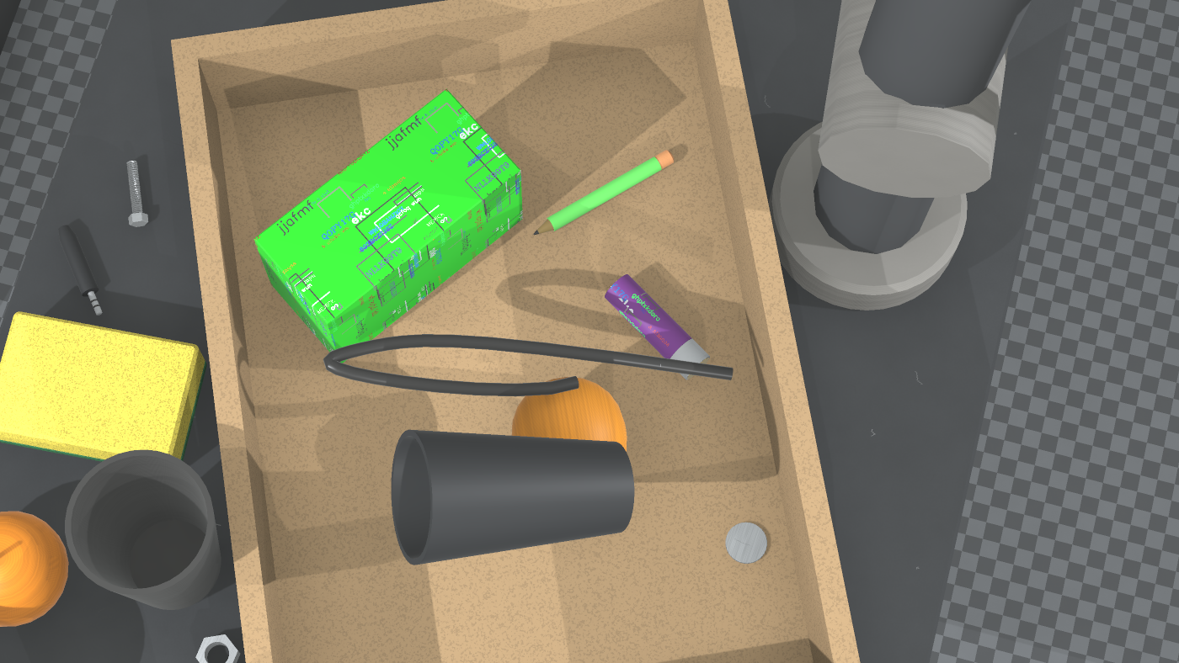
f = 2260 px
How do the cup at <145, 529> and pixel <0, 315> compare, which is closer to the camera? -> The cup at <145, 529>.
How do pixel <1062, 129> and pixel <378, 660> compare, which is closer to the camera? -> Pixel <378, 660>.
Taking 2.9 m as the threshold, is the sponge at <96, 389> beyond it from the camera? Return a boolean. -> False
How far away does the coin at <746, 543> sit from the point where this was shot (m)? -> About 1.2 m.
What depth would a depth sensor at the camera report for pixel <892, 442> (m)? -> About 1.2 m.
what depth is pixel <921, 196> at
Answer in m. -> About 1.1 m.
